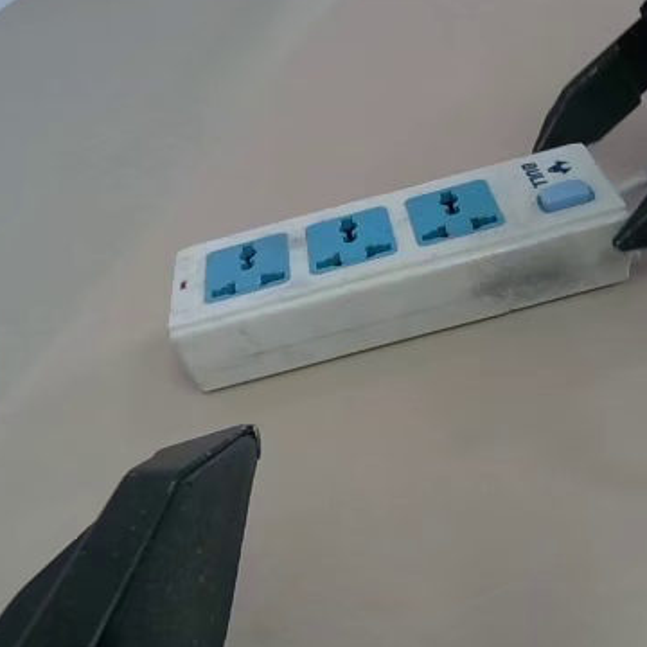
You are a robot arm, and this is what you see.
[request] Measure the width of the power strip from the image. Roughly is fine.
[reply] 6 centimetres
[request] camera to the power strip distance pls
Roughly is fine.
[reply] 26 centimetres
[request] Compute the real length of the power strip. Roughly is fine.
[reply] 17 centimetres
